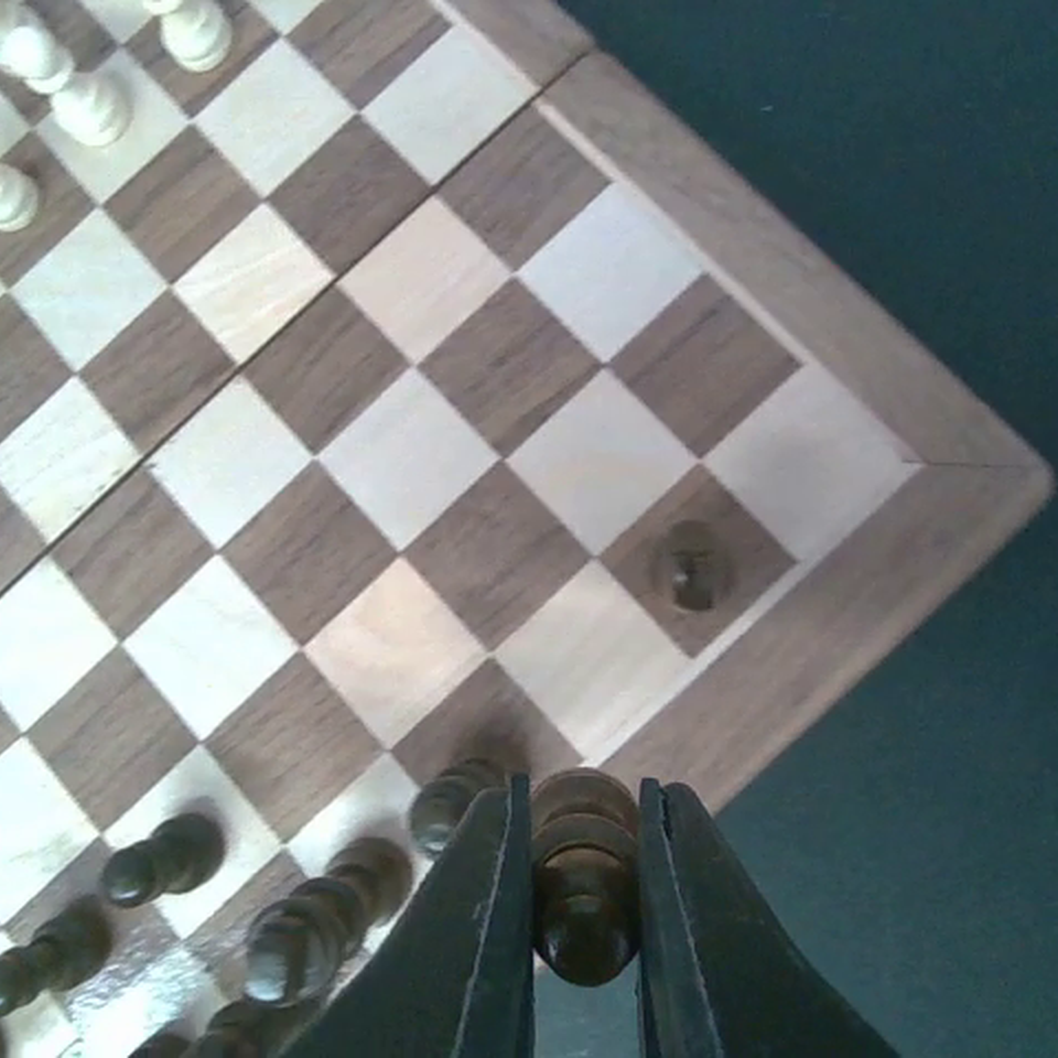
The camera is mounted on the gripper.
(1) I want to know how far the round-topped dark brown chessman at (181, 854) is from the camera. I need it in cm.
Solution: 17.5 cm.
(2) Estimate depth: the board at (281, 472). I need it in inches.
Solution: 7.7 in.
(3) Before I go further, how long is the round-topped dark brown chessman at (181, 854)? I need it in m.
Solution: 0.027 m.
